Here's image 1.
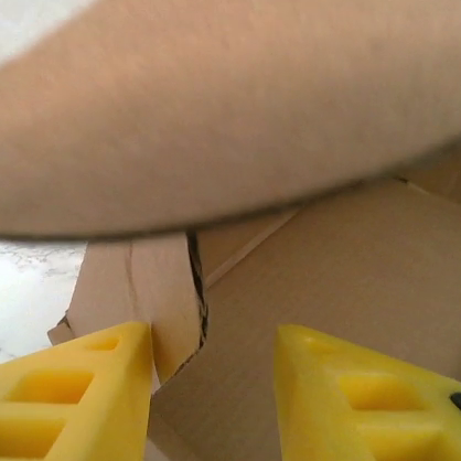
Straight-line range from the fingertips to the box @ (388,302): 183mm.
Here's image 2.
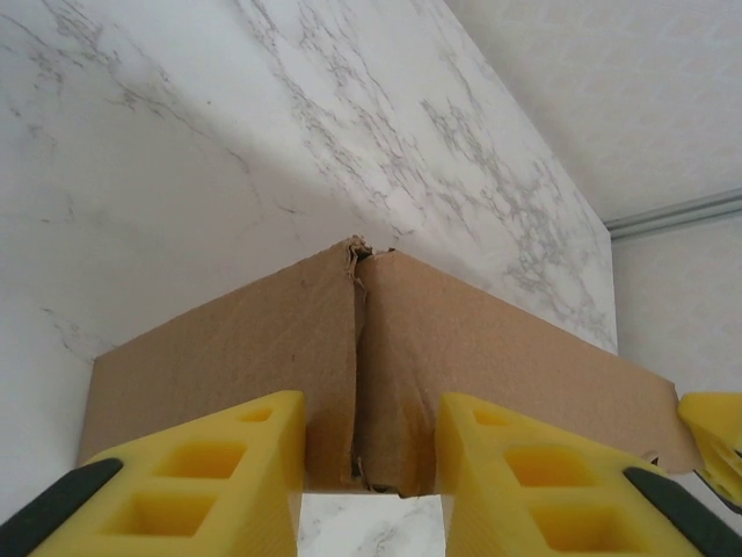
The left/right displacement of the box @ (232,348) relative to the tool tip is 40mm left.
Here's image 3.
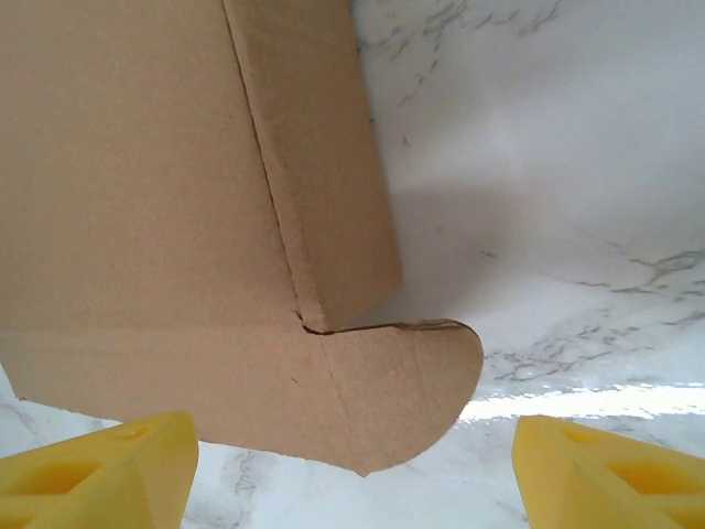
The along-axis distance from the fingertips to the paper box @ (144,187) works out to 66mm.
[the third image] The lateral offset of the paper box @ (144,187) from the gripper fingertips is 68mm left.
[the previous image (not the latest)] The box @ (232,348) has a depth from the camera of 126mm.
